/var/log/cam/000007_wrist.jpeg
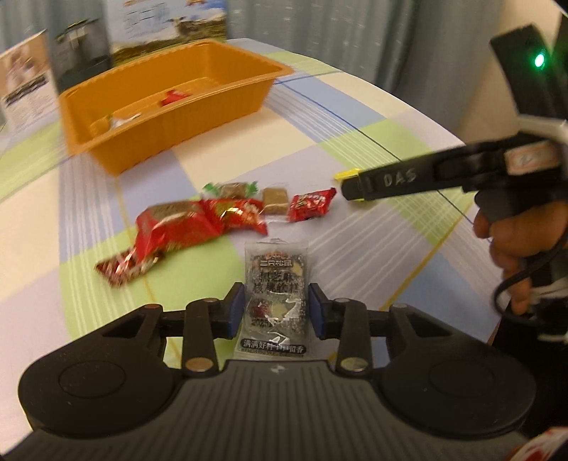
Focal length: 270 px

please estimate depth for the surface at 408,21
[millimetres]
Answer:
906 millimetres
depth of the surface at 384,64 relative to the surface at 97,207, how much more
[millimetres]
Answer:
908 millimetres
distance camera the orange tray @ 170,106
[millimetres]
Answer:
214 millimetres
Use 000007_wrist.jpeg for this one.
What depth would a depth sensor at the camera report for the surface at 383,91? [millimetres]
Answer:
419 millimetres
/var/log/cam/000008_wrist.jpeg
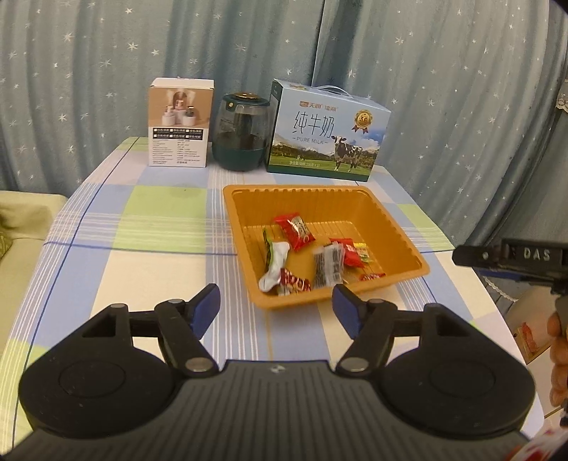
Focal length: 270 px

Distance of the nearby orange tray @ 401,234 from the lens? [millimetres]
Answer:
395 millimetres
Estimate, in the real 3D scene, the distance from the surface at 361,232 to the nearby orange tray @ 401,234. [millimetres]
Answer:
88 millimetres
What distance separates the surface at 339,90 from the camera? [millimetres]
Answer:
567 millimetres
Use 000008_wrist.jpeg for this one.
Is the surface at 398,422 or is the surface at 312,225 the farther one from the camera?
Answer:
the surface at 312,225
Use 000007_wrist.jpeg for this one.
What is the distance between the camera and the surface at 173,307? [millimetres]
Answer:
163 millimetres
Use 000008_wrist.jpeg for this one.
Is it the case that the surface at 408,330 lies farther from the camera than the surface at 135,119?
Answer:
no
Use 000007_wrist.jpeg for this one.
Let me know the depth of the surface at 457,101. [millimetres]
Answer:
982 millimetres
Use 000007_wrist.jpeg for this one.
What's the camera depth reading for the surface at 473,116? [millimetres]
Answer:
1043 millimetres
